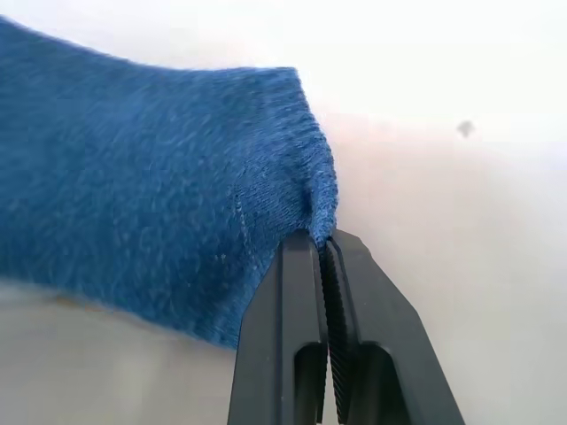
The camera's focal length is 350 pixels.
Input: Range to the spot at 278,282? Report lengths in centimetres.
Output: The spot at 278,282 sits about 6.9 cm away.
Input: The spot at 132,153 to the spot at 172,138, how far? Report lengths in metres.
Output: I get 0.013 m.
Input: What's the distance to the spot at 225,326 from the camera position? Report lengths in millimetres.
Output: 94 mm or so.
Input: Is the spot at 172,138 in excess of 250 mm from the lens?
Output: no
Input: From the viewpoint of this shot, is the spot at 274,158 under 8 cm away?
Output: no
